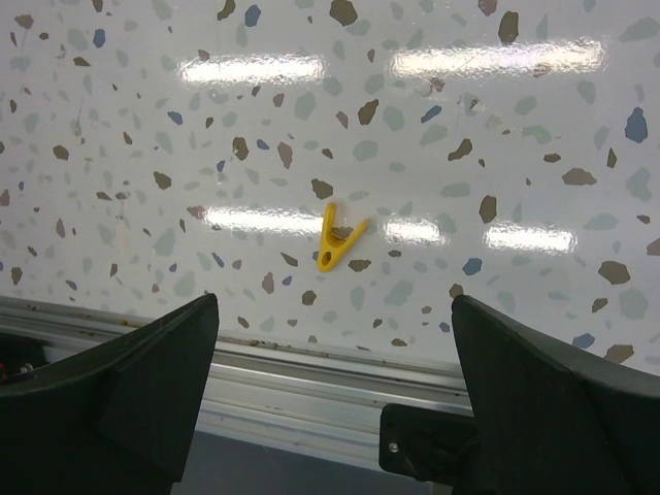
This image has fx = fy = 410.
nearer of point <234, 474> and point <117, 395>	point <117, 395>
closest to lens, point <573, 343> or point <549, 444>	point <549, 444>
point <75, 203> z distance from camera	40.3 centimeters
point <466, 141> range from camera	28.8 centimeters
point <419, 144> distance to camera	29.8 centimeters
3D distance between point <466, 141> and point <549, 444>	24.4 centimeters
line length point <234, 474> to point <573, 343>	37.2 centimeters
